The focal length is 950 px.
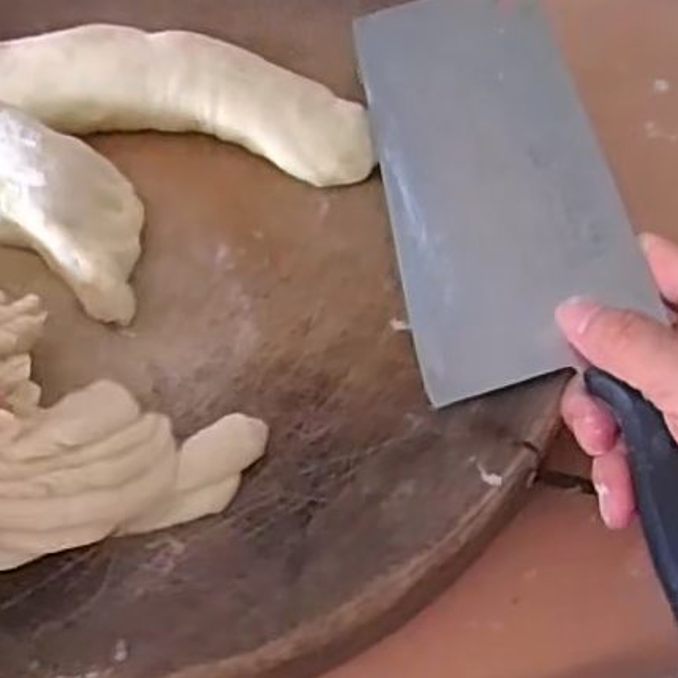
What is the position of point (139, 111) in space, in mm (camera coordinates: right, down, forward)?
(-75, -86, 365)

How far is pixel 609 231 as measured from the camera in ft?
1.040

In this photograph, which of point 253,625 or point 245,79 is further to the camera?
point 245,79

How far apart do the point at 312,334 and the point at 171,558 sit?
88mm

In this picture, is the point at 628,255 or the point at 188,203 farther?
the point at 188,203

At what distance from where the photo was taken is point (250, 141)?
36.4 cm

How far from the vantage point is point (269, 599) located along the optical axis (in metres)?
0.273

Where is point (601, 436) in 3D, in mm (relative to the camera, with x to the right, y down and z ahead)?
(81, 30, 288)

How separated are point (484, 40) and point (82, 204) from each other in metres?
0.167

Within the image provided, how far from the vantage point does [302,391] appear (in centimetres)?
31.3

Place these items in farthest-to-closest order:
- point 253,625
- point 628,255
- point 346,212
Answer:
1. point 346,212
2. point 628,255
3. point 253,625

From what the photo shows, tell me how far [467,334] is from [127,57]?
0.171 metres

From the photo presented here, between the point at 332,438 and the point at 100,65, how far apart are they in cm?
17.5

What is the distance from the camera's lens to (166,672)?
0.264 metres

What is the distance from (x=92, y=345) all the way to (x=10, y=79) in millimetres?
118

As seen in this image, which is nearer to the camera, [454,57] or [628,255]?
[628,255]

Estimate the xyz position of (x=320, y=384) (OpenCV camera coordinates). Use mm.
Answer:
(-6, 15, 314)

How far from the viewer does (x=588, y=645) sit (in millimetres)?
311

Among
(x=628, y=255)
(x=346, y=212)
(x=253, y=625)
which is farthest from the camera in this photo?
(x=346, y=212)

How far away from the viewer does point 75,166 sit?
0.337 meters

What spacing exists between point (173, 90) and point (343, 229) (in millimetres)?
85

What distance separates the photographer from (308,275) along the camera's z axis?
33.9cm

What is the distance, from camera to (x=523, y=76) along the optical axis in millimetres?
359
